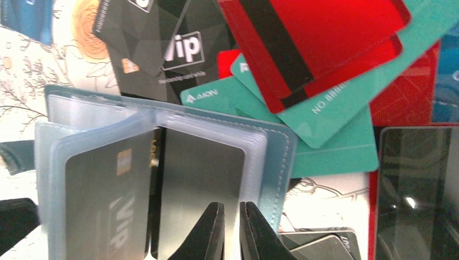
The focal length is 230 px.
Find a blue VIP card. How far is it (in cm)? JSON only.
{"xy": [445, 114], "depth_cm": 8.5}
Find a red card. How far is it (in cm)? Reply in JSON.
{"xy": [400, 106], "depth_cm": 8.9}
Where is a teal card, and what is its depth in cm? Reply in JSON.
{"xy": [346, 155], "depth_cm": 10.0}
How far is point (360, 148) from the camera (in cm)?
9.8
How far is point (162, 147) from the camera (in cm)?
11.9
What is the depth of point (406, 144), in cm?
9.2
